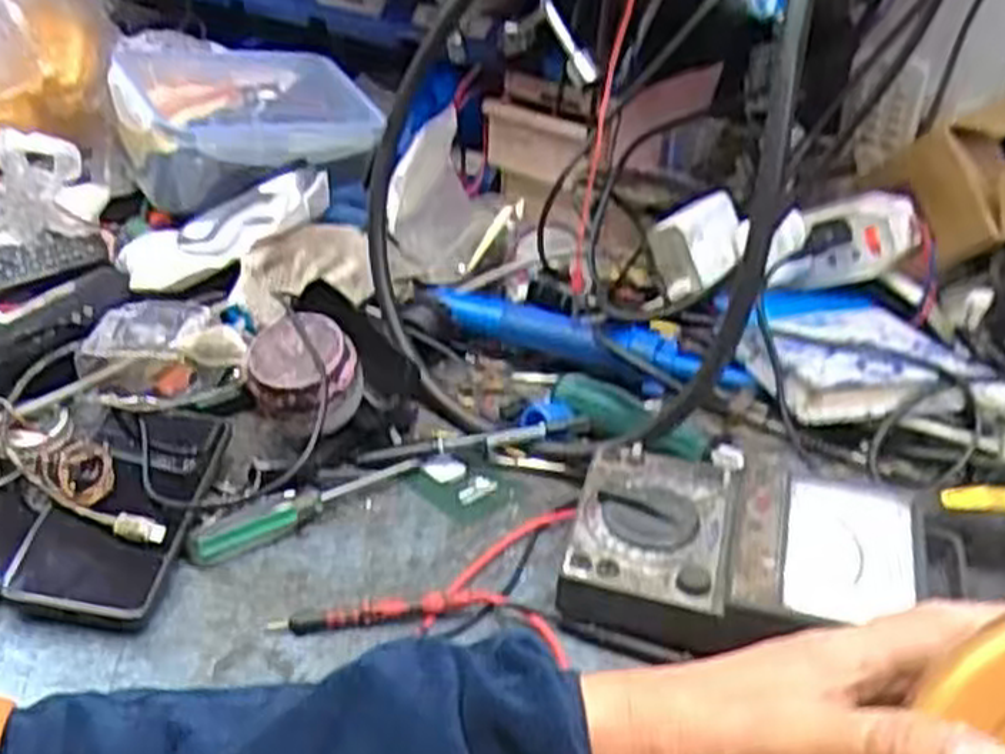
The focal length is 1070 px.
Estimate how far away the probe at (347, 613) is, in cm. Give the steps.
Edges: (267, 626), (445, 603)
Physical size across the view: about 8.8 cm
Apparent size = sqrt((445 - 267)^2 + (626 - 603)^2) = 179 px
Depth = focal length * physical size / apparent size = 1070 * 8.8 / 179 = 52.6 cm
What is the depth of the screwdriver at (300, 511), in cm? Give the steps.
Edges: (186, 551), (421, 460)
Physical size across the view: about 13.9 cm
Apparent size = sqrt((421 - 186)^2 + (551 - 460)^2) = 252 px
Depth = focal length * physical size / apparent size = 1070 * 13.9 / 252 = 59.0 cm
